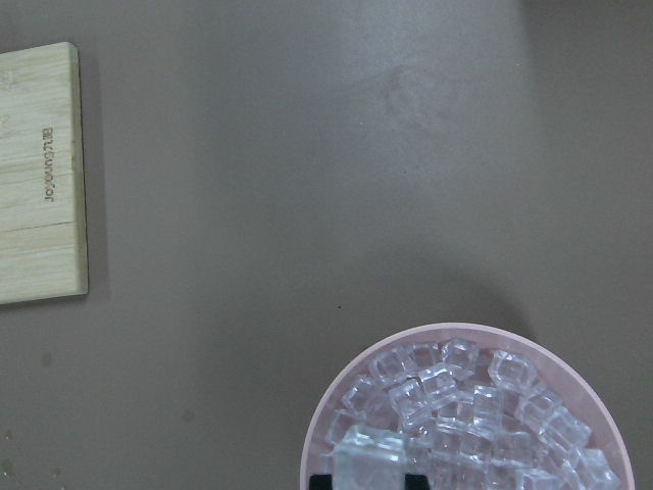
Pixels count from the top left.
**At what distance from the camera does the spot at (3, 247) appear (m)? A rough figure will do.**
~0.43 metres

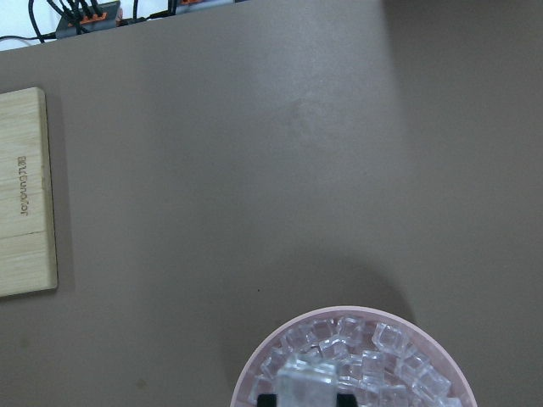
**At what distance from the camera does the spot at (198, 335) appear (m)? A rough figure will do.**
~0.42 metres

